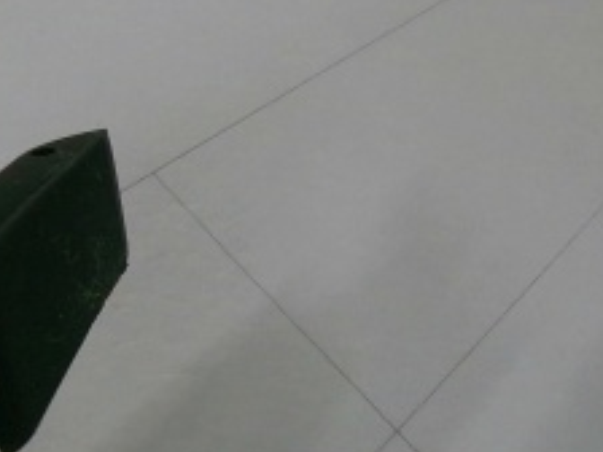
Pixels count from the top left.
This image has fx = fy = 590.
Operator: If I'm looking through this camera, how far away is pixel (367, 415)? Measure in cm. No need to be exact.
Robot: About 13 cm
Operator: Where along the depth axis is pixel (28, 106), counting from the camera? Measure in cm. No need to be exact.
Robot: About 17 cm
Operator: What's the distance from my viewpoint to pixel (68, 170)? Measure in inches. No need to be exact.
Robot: About 3 in
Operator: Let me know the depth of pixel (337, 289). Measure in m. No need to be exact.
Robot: About 0.15 m
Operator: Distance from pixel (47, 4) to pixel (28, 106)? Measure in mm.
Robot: About 45 mm
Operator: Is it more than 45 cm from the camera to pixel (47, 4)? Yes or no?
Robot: No
